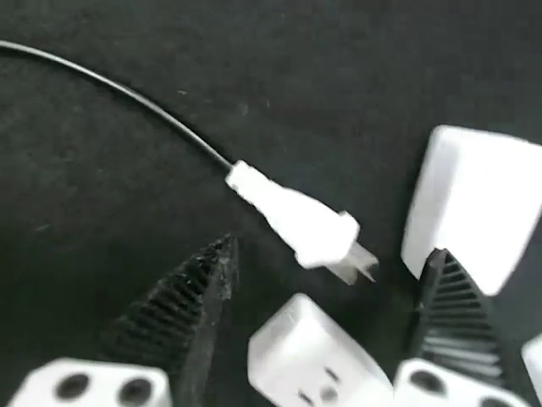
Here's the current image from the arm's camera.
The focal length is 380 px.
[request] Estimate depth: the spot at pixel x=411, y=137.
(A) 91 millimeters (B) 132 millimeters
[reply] (B)
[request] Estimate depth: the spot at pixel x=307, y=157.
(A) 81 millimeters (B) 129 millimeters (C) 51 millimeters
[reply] (B)
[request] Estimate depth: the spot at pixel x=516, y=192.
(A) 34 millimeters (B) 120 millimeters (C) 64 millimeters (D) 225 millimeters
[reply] (B)
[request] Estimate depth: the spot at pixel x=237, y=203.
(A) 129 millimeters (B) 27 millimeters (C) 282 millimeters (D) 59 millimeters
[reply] (A)
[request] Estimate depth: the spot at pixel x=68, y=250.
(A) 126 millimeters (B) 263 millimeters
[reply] (A)
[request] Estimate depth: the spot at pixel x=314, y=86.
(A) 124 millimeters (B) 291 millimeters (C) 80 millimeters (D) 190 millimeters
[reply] (A)
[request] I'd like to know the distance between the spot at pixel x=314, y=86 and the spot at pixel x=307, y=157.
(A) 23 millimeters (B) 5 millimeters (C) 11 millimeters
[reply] (A)
